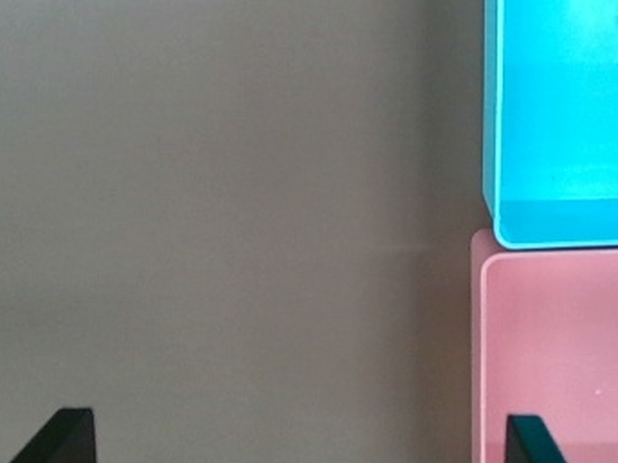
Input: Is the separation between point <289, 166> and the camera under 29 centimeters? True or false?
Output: false
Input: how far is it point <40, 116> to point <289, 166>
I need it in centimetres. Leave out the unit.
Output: 20.9
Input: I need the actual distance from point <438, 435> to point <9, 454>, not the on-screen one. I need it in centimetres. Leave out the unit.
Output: 39.1
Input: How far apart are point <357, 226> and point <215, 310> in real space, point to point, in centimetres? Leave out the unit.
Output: 14.5
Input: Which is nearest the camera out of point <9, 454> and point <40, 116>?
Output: point <40, 116>
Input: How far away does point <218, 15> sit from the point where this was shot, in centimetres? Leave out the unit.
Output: 54.9
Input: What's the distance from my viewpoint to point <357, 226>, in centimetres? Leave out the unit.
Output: 59.1
